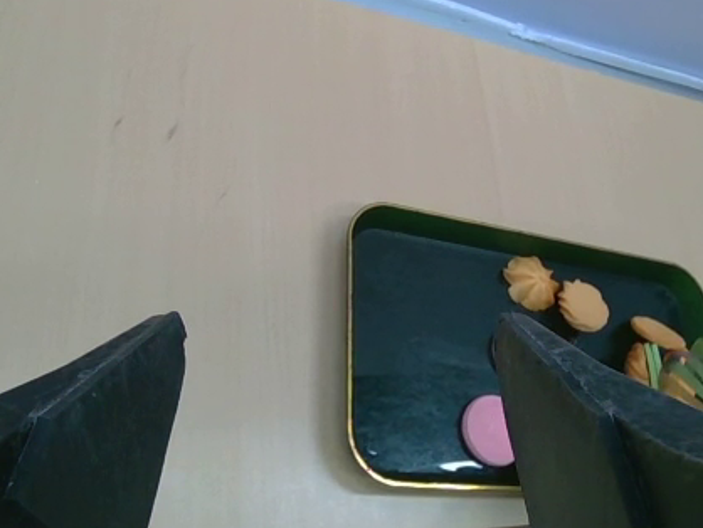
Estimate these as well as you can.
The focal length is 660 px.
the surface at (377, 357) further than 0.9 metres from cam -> no
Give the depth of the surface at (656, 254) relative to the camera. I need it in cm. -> 55.7 centimetres
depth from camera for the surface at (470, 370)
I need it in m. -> 0.437 metres
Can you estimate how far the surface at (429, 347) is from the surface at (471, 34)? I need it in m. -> 0.329 metres
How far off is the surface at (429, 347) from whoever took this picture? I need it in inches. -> 17.0 inches
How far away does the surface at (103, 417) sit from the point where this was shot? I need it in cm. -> 10.4 centimetres
